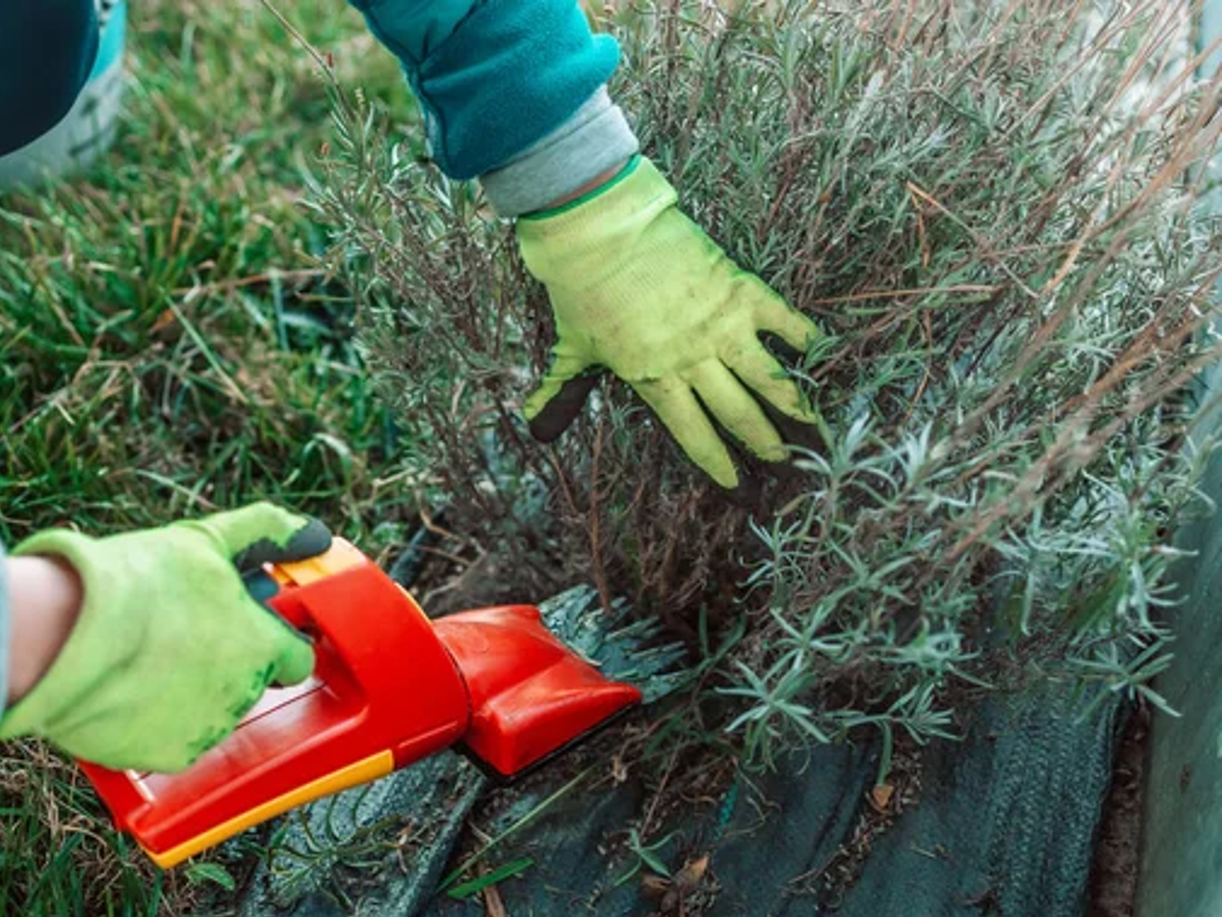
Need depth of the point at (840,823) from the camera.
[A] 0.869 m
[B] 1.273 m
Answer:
B
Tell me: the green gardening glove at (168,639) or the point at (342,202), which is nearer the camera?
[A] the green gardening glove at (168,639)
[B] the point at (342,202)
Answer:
A
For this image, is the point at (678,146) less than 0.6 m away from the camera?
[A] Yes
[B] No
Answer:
B
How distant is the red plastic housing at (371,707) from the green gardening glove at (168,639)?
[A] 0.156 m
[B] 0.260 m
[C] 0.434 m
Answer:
A
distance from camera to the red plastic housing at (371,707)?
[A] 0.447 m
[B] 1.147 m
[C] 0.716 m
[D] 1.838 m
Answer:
B
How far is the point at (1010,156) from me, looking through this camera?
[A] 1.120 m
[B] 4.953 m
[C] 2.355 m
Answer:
A
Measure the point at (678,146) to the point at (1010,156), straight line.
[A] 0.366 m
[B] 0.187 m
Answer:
B
